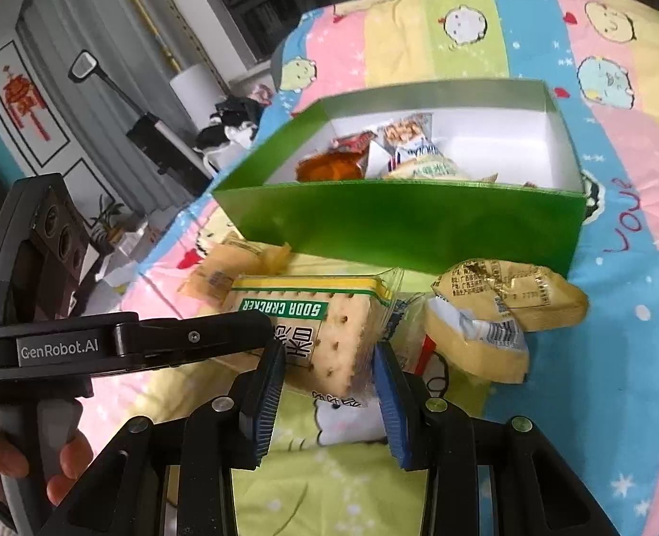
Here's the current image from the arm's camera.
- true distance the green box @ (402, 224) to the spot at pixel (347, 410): 10.7 cm
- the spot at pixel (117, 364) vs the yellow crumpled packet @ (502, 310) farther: the yellow crumpled packet @ (502, 310)
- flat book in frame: nope
